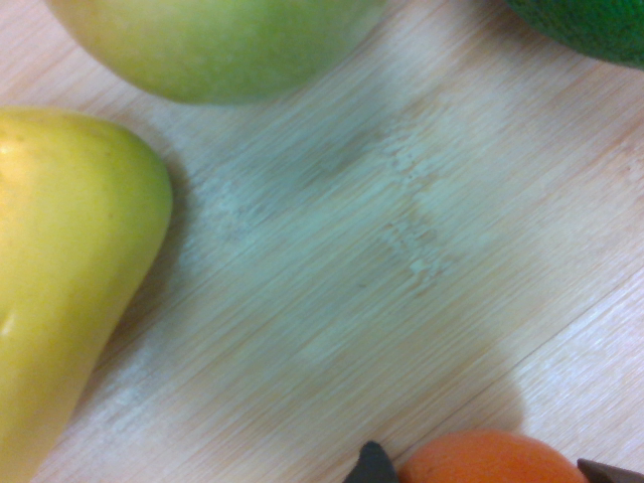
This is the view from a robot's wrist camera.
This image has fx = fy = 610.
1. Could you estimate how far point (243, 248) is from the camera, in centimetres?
13.9 cm
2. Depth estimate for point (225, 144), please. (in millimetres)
137 mm
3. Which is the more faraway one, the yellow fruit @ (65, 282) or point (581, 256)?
Point (581, 256)
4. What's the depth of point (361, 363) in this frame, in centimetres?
14.2 cm
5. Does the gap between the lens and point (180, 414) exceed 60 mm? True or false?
True
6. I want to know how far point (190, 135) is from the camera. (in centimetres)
13.6 cm
